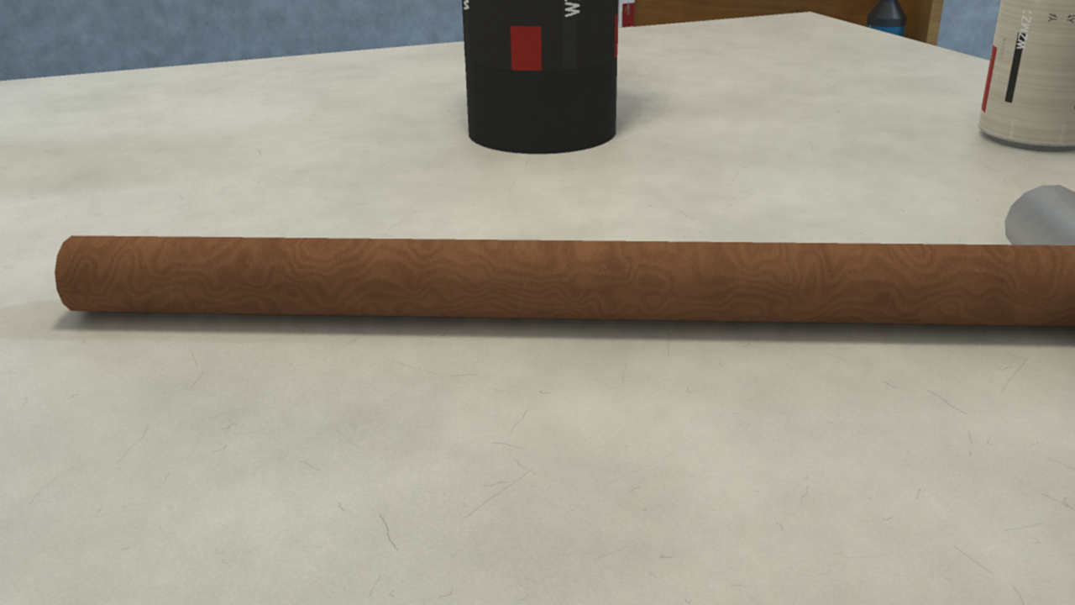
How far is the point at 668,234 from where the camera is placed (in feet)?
1.231

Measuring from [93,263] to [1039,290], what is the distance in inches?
11.29

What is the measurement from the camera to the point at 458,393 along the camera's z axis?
0.272 meters

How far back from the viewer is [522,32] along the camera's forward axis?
444 mm

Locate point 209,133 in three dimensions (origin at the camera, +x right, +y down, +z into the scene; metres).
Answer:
(-0.172, -0.089, 0.511)

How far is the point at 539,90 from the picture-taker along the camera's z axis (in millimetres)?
455

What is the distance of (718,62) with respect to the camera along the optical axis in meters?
0.641

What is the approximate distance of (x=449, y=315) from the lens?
306 mm

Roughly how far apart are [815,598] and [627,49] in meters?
0.541

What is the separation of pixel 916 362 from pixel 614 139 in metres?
0.238

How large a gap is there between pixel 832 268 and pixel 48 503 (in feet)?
0.721

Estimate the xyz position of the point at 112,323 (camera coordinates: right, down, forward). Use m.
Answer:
(-0.137, 0.007, 0.314)

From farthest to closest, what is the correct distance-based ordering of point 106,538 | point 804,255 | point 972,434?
1. point 804,255
2. point 972,434
3. point 106,538

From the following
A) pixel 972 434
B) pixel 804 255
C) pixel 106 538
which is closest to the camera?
pixel 106 538

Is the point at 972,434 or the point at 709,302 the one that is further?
the point at 709,302

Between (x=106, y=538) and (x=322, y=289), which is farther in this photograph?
(x=322, y=289)

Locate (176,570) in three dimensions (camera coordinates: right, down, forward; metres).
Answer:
(-0.077, 0.057, 0.209)

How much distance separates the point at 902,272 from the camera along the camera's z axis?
28.9 cm

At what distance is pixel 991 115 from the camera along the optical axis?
18.45 inches

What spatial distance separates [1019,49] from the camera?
0.447m

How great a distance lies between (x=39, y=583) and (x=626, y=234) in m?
0.236

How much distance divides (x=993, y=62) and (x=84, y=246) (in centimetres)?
40.4
